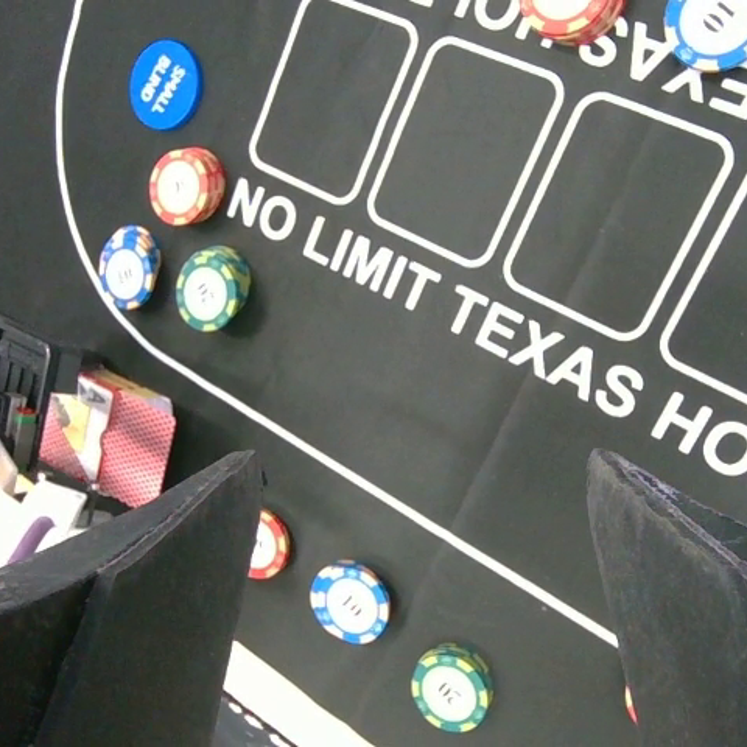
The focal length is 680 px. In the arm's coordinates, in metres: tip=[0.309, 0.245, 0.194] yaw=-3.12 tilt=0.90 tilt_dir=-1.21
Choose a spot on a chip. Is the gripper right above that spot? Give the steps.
Chip: pixel (718, 30)
Going straight down, the gripper lands at: (570, 446)
Gap right in the picture ≈ 0.065 m
Gap up in the picture ≈ 0.166 m
Picture right, in the arm's axes = (cos(yaw), sin(yaw)) = (cos(-3.12), sin(-3.12)) = (-1.000, -0.022)
Picture up, in the arm's axes = (-sin(yaw), cos(yaw)) = (0.022, -1.000)
Move = gap right × picture right + gap up × picture up = 0.065 × (-1.000, -0.022) + 0.166 × (0.022, -1.000) = (-0.061, -0.167) m
Goal = tip + move = (0.309, 0.245) + (-0.061, -0.167) = (0.248, 0.078) m
Length of the move = √((-0.061)² + (-0.167)²) = 0.178 m
Lined up (within 0.02 m)? 0.178 ≥ 0.02, so no
